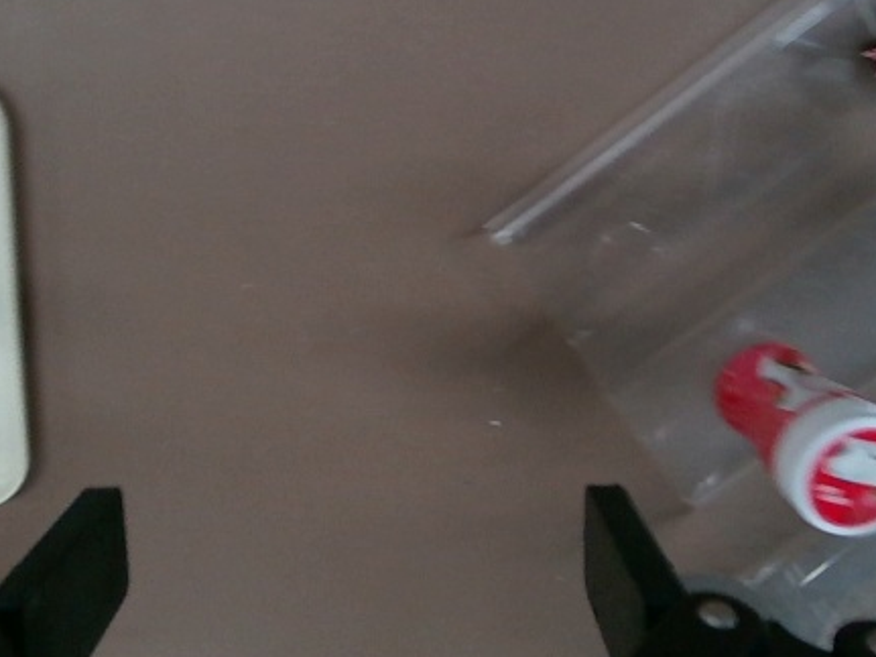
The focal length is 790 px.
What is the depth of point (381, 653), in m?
0.53
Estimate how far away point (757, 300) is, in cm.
47.4
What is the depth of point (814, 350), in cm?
48.2
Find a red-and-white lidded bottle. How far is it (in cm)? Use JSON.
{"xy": [820, 440], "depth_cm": 30.7}
